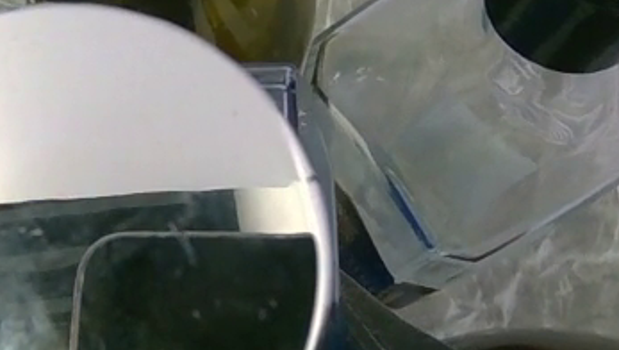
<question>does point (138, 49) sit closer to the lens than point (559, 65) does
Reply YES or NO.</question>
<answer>YES</answer>
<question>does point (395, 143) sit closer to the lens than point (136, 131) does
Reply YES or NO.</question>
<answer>NO</answer>
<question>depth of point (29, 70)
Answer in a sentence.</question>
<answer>It's about 8.1 cm away.</answer>
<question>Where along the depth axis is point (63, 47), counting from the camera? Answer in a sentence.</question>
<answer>I'd say 8.2 cm.</answer>
